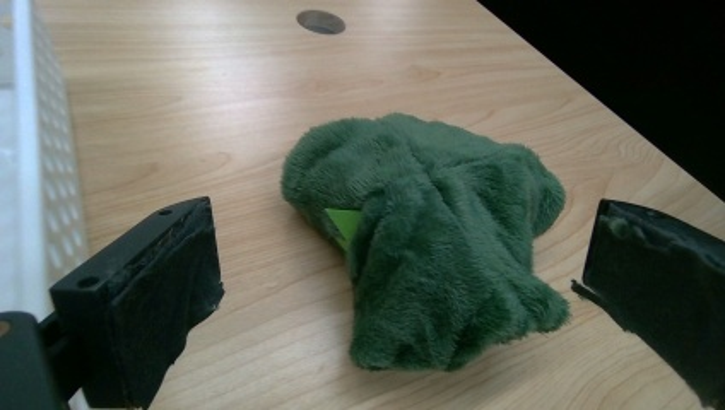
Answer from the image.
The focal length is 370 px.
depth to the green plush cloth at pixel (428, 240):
147 mm.
